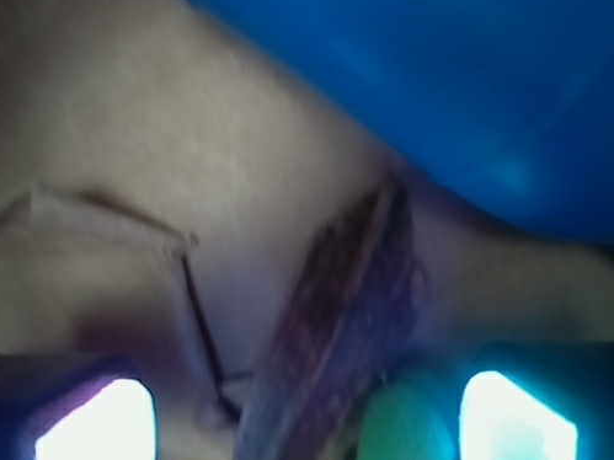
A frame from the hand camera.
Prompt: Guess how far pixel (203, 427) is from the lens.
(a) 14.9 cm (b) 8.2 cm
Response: b

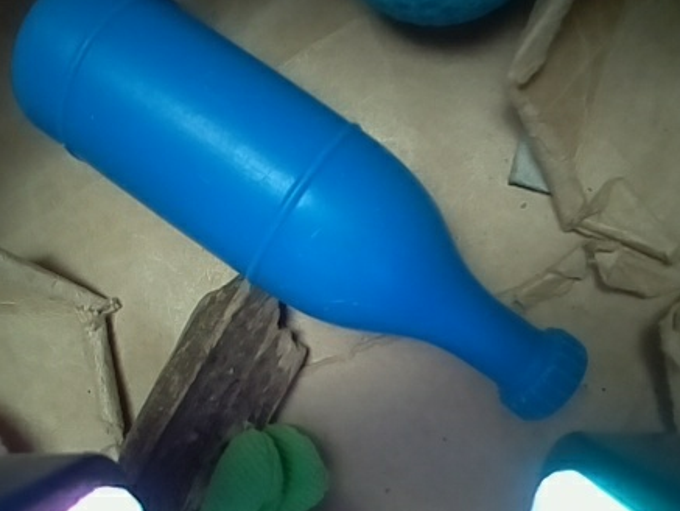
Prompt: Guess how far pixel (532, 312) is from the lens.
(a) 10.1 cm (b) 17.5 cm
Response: a

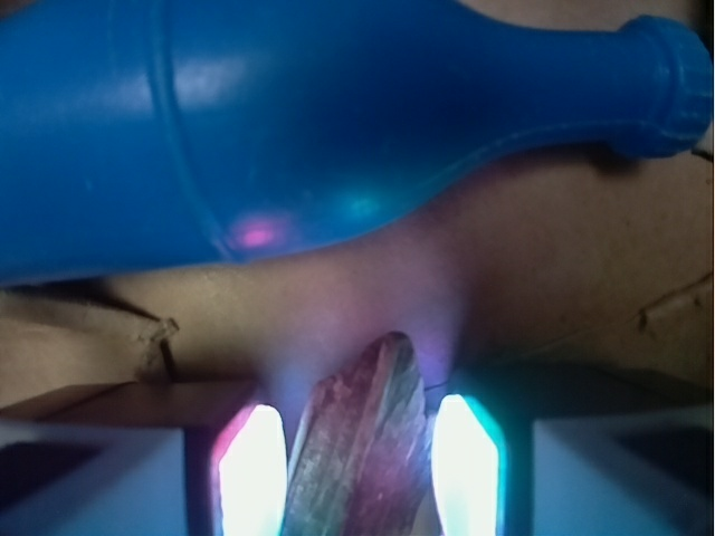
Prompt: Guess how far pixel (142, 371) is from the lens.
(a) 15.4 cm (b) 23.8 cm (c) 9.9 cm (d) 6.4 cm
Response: d

